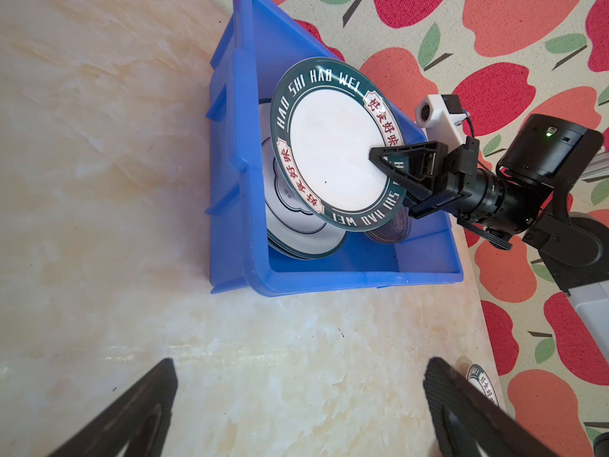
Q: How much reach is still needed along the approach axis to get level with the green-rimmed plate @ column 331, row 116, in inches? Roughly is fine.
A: 9in in the pointing direction.
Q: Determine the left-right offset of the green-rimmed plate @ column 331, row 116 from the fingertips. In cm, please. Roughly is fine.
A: Should be 4cm to the right.
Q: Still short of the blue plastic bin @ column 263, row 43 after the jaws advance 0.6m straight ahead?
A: no
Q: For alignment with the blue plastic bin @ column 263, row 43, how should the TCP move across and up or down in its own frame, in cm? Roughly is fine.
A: It's 4cm to the left and 12cm up.
